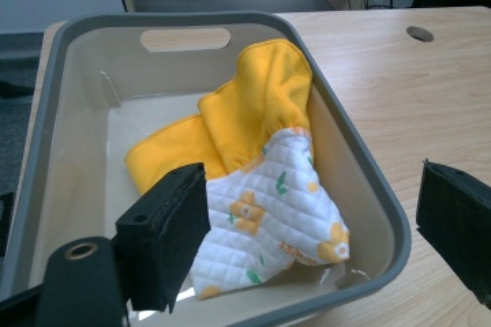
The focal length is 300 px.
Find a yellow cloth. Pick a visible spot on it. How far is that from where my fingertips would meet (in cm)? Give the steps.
Where the fingertips would meet: at (307, 183), depth ≈ 11.4 cm
Yellow cloth: at (255, 105), depth ≈ 21.3 cm
Ahead = object depth - fingertip depth = 21.3 - 11.4 = 9.9 cm
Right of the fingertips ≈ -2.9 cm
Down from the fingertips ≈ -4.9 cm
Distance = √(ahead² + right² + down²) = √(9.9² + (-2.9)² + (-4.9)²) = 11.4 cm
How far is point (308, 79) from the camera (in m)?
0.241
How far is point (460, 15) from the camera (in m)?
0.576
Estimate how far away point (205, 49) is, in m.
0.299
